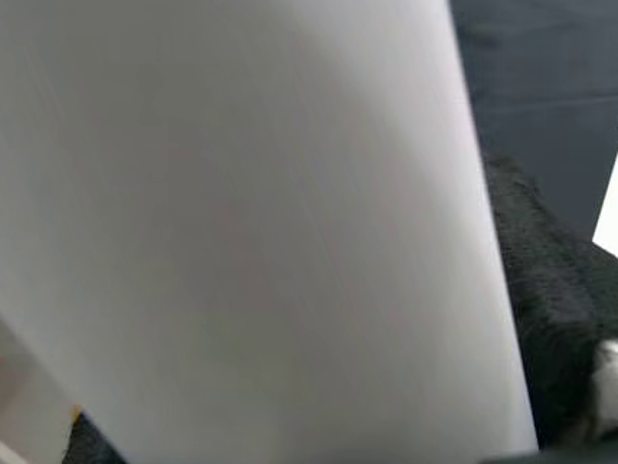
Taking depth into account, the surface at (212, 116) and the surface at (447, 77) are 1 in apart.
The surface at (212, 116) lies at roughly 2 in from the camera.
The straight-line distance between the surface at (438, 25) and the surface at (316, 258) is 1 in.
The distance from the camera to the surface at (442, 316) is 3 in.
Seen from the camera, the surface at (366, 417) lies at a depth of 3 in.
